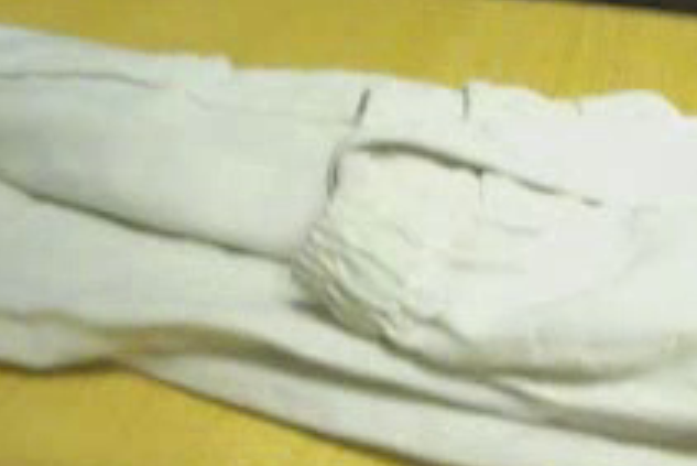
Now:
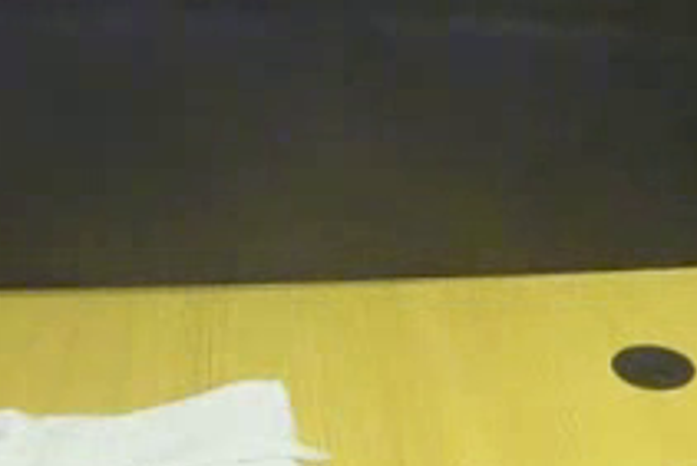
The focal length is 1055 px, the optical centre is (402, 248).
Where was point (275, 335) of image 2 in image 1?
out of view
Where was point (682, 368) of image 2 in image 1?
out of view
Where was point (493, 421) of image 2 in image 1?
out of view
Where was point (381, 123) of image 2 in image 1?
out of view
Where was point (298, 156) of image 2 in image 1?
out of view
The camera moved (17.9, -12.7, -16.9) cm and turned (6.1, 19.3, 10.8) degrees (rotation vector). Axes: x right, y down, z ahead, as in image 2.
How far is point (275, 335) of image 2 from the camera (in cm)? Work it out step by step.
Match in image 1: out of view, so can't triangulate
Depth by eye ≈ 69.9 cm
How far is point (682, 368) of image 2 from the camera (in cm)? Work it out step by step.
Match in image 1: out of view, so can't triangulate
Depth by eye ≈ 68.0 cm
